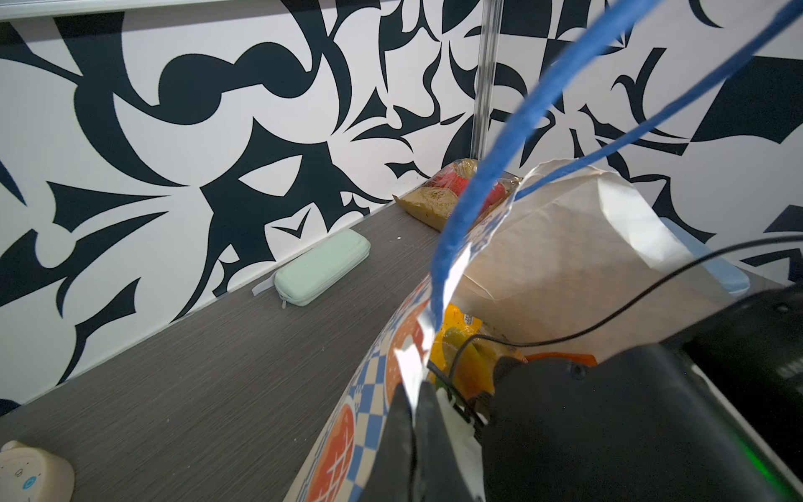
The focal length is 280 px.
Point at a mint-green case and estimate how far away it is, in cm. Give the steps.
Pixel: (305, 277)
Opposite edges: (280, 295), (365, 238)
Span in pixels = sqrt((365 - 280)**2 + (295 - 238)**2) = 102 px
Actual span ~ 17.5 cm
Depth = focal length * actual span / span in pixels = 280 * 17.5 / 102 = 48.0 cm
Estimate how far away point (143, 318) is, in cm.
46.8
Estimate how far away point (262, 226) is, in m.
0.54
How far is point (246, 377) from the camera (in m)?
0.40
